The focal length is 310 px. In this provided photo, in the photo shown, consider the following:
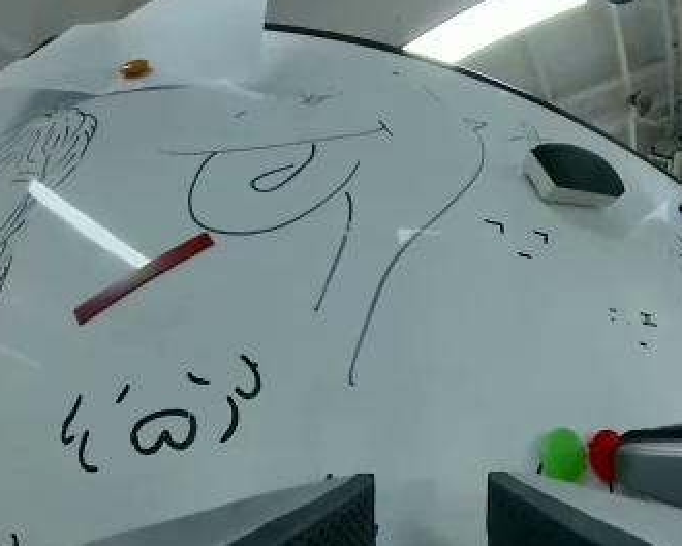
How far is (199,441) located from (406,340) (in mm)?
106

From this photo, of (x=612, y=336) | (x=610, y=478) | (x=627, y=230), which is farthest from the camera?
(x=627, y=230)

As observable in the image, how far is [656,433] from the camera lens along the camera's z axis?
3.63 inches

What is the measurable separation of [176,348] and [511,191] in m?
0.27

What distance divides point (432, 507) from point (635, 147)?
8.341ft

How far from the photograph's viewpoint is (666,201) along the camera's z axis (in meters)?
0.34

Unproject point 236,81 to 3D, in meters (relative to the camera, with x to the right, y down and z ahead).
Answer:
(-0.105, -0.180, 0.288)

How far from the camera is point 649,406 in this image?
0.14m

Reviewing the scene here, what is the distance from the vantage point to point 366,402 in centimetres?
13.4

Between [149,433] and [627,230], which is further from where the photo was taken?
[627,230]

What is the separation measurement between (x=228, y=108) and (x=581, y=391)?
338 millimetres

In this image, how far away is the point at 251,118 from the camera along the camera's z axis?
0.25 metres

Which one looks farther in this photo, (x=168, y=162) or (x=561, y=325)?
(x=168, y=162)

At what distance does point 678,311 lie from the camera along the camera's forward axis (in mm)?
195

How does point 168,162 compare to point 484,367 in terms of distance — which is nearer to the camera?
point 484,367

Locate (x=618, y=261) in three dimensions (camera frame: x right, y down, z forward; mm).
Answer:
(254, -20, 219)

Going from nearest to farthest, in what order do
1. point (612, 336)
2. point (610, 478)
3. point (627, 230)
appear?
point (610, 478) < point (612, 336) < point (627, 230)

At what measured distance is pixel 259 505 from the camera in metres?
0.08

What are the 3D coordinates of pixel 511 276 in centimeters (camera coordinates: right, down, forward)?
(11.2, 0.0, 18.8)

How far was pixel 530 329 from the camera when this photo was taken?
0.538 ft

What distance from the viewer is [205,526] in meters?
0.07

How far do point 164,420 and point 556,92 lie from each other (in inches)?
103.57

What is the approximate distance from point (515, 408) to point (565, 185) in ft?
0.69
